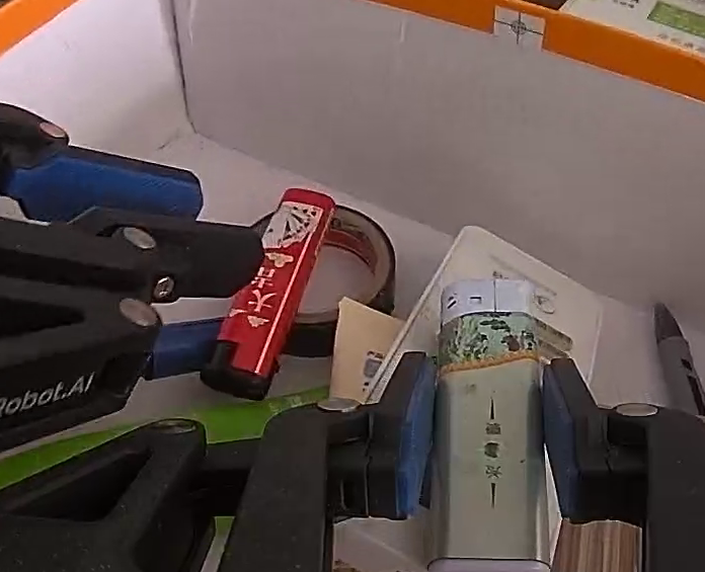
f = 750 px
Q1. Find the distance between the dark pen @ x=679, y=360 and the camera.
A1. 9 inches

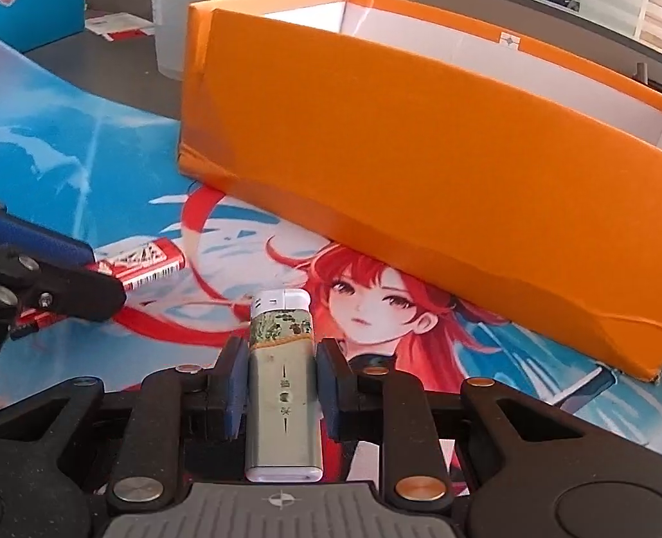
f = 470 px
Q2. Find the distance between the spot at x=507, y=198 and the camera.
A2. 7 inches

